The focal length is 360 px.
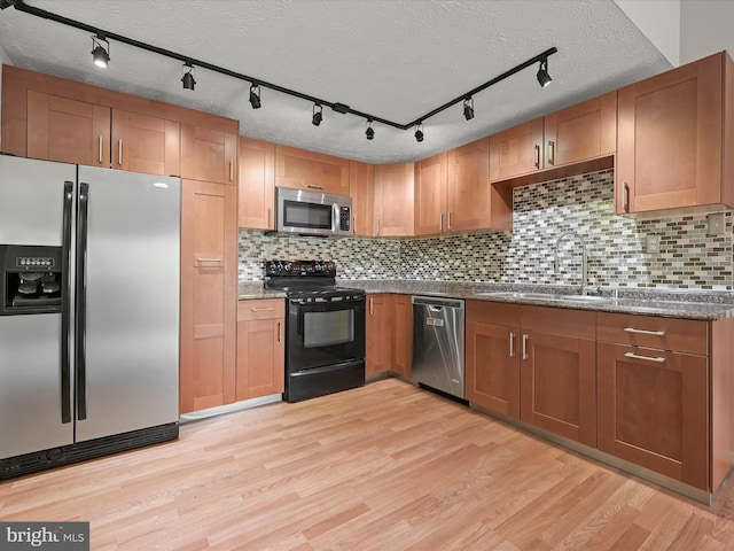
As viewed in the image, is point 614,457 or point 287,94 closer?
point 614,457

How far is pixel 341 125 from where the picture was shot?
9.91ft

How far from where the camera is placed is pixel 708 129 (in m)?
1.86

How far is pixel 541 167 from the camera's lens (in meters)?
2.61

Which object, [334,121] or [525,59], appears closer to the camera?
[525,59]

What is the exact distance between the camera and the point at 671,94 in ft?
6.51

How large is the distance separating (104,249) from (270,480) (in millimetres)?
1609

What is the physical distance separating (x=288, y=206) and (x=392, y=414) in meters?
2.02

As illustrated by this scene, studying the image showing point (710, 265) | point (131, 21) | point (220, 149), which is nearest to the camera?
point (131, 21)

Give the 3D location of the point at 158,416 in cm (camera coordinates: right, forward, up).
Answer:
(-132, 227, -89)

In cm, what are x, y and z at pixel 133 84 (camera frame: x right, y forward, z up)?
(-153, 234, 125)

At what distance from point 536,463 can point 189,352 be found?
234 centimetres

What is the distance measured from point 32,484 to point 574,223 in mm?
3742

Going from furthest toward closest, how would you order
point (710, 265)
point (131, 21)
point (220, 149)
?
1. point (220, 149)
2. point (710, 265)
3. point (131, 21)

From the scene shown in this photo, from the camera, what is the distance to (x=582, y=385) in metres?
2.09

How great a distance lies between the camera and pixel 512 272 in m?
3.25

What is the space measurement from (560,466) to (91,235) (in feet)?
9.73

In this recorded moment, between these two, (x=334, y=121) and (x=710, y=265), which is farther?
(x=334, y=121)

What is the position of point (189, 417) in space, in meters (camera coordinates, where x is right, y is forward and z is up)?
(-1.29, 2.61, -1.03)

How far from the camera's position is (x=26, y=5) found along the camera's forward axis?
1.64 m

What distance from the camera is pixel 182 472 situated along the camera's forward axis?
196cm

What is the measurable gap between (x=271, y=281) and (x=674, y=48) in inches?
133

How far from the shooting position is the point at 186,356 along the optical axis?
2527mm
